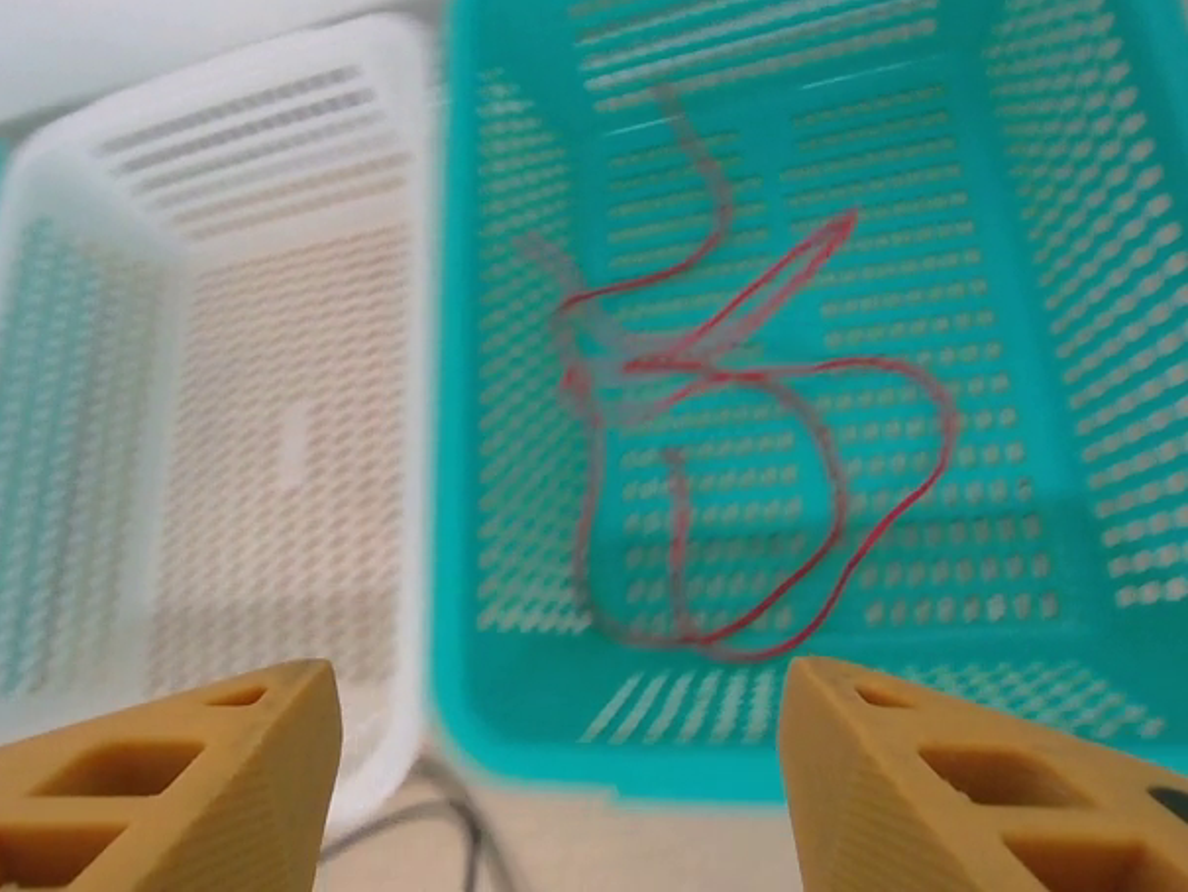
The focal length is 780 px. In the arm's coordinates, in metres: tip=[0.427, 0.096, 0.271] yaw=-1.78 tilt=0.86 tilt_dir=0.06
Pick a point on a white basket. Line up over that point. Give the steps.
White basket: pixel (181, 464)
Where the gripper would land: (735, 699)
Gap right in the image ≈ -0.314 m
Gap up in the image ≈ 0.129 m
Image right, in the arm's axes = (cos(yaw), sin(yaw)) = (cos(-1.78), sin(-1.78)) = (-0.208, -0.978)
Image up, in the arm's axes = (-sin(yaw), cos(yaw)) = (0.978, -0.208)
Move = gap right × image right + gap up × image up = -0.314 × (-0.208, -0.978) + 0.129 × (0.978, -0.208) = (0.191, 0.280) m
Goal = tip + move = (0.427, 0.096) + (0.191, 0.280) = (0.618, 0.376) m
Length of the move = √(0.191² + 0.280²) = 0.339 m
Lined up before the move (within 0.02 m)? 0.339 ≥ 0.02, so no
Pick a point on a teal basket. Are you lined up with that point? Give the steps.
Teal basket: pixel (988, 101)
Where the gripper would land: (735, 699)
Gap right in the image ≈ 0.130 m
Gap up in the image ≈ 0.259 m
Image right, in the arm's axes = (cos(yaw), sin(yaw)) = (cos(-1.78), sin(-1.78)) = (-0.208, -0.978)
Image up, in the arm's axes = (-sin(yaw), cos(yaw)) = (0.978, -0.208)
Move = gap right × image right + gap up × image up = 0.130 × (-0.208, -0.978) + 0.259 × (0.978, -0.208) = (0.226, -0.181) m
Goal = tip + move = (0.427, 0.096) + (0.226, -0.181) = (0.653, -0.085) m
Length of the move = √(0.226² + (-0.181)²) = 0.290 m
Lined up (within 0.02 m)? 0.290 ≥ 0.02, so no
